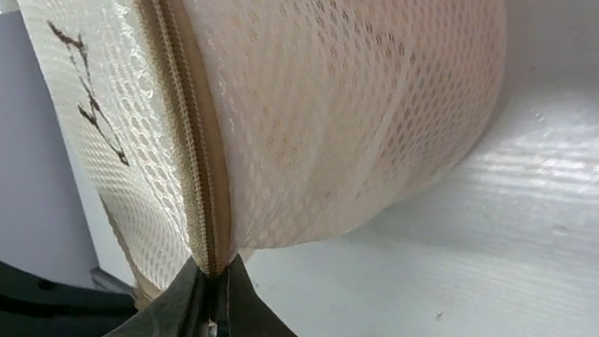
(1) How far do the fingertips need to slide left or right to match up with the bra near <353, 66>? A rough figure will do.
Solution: 0.04m to the right, approximately.
